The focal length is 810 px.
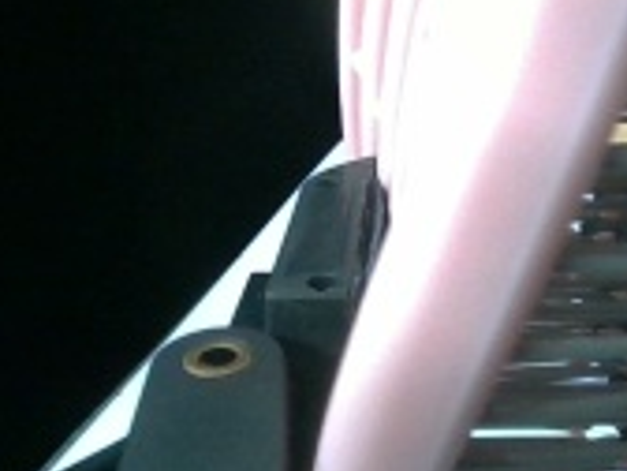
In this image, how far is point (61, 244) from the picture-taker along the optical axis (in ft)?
3.81

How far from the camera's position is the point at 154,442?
64 mm

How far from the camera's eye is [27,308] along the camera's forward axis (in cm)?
115.2

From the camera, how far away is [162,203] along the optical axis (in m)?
1.25

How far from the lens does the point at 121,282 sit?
1229 mm

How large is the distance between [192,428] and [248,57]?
4.141 feet

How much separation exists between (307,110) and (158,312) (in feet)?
1.35

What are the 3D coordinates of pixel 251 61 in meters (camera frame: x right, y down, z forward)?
(-0.095, -0.277, 1.298)

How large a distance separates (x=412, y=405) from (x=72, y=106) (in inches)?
44.83

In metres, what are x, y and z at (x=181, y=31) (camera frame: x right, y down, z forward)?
(-0.191, -0.300, 1.204)

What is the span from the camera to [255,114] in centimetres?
132.1

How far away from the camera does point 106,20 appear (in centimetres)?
113.4

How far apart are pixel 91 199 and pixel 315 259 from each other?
3.713 ft

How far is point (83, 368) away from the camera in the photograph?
1225 mm

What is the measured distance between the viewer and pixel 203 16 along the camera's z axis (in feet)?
4.01

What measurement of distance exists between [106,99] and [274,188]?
331 mm

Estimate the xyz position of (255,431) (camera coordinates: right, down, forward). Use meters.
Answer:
(-0.004, 0.015, 0.065)

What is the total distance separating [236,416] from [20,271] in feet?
3.73
